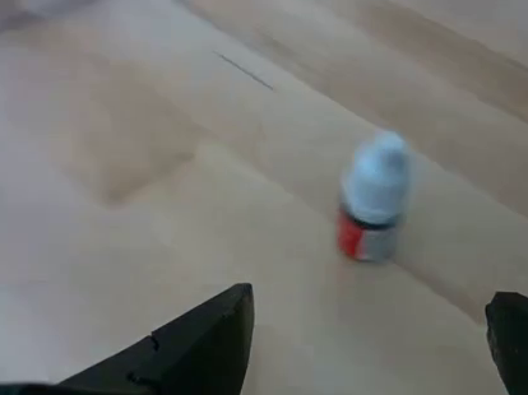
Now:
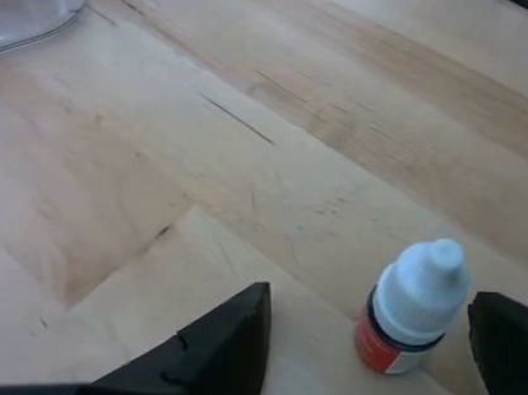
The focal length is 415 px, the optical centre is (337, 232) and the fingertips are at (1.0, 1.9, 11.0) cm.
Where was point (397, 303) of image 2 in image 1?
[361, 188]
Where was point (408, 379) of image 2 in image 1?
[383, 266]
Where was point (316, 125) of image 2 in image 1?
[311, 76]
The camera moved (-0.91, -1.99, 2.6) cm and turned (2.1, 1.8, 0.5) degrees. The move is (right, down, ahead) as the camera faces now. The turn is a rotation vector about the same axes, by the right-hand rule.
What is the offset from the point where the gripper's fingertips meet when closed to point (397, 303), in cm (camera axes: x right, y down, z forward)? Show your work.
Match in image 1: (361, 188)
Lens distortion: small
Without the rotation = (361, 188) rotated by (-2.1, -1.8, -0.5) degrees = (348, 203)
Disparity in y = 203 − 303 = -100 px
Pixels from centre = 203 − 232 = -29 px
Depth = (focal length × move down − pixels from centre × move ahead) / disparity = (415 × (-1.99) − (-29) × 2.6) / (-100) = (-825.85 − (-75.4)) / (-100) = -750.45 / (-100) = 7.5 cm
Right of the camera = (x − centre x) × depth / focal length = (397 − 337) × 7.5 / 415 = 1.1 cm
Down from the camera = (y − centre y) × depth / focal length = (303 − 232) × 7.5 / 415 = 1.3 cm
From the fingertips = (right, down, depth) − fingertips = (1.1, 1.3, 7.5) − (1.0, 1.9, 11.0) = (0.1, -0.6, -3.5) cm
Between the fingers? maybe
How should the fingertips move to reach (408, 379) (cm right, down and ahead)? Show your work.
Match in image 1: (383, 266)
Lens distortion: small
Without the rotation = (383, 266) rotated by (-2.1, -1.8, -0.5) degrees = (370, 281)
Disparity in y = 281 − 379 = -98 px
Pixels from centre = 281 − 232 = 49 px
Depth = (focal length × move down − pixels from centre × move ahead) / disparity = (415 × (-1.99) − 49 × 2.6) / (-98) = (-825.85 − 127.4) / (-98) = -953.25 / (-98) = 9.7 cm
Right of the camera = (x − centre x) × depth / focal length = (408 − 337) × 9.7 / 415 = 1.7 cm
Down from the camera = (y − centre y) × depth / focal length = (379 − 232) × 9.7 / 415 = 3.4 cm
From the fingertips = (right, down, depth) − fingertips = (1.7, 3.4, 9.7) − (1.0, 1.9, 11.0) = (0.7, 1.5, -1.3) cm
Between the fingers? maybe
